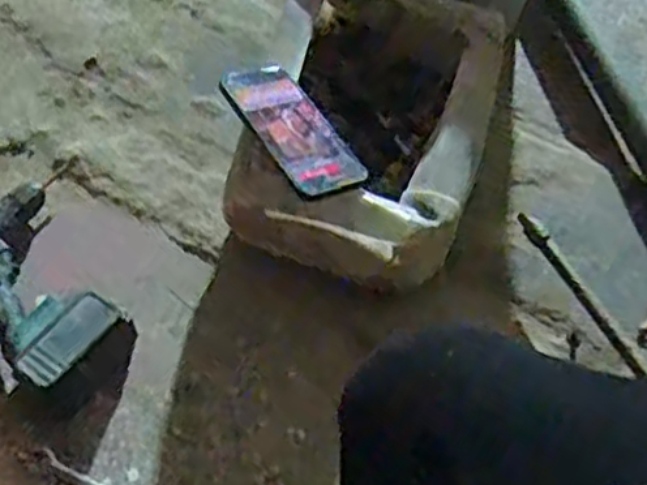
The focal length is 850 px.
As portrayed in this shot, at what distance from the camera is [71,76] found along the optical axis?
1.053 metres

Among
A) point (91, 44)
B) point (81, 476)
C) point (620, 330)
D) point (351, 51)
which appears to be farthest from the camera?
point (91, 44)

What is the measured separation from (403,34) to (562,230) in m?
0.274

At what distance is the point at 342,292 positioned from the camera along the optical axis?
0.891 m

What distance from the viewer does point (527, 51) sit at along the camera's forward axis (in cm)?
108.8

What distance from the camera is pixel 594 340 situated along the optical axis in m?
0.869

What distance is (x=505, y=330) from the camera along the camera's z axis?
895 millimetres

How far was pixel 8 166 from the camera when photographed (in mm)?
982

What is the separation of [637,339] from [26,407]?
0.609 metres

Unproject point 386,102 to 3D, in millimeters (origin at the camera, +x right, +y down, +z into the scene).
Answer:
(72, -160, 980)

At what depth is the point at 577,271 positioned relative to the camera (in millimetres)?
899

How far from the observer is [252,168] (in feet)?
2.638

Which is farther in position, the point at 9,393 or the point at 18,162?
the point at 18,162

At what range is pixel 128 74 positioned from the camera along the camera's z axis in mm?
1062

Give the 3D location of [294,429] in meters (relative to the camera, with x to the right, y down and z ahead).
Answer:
(-0.028, 0.180, 0.820)

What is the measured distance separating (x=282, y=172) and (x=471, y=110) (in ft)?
0.835

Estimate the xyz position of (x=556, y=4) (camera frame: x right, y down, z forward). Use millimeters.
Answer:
(305, -312, 1131)

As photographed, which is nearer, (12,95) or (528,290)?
(528,290)

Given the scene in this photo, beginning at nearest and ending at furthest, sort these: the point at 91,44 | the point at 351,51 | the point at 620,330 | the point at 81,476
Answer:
the point at 81,476, the point at 620,330, the point at 351,51, the point at 91,44

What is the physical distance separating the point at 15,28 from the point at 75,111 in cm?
17.3

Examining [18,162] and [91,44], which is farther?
[91,44]

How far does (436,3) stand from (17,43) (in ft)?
1.784

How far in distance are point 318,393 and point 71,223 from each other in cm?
33.5
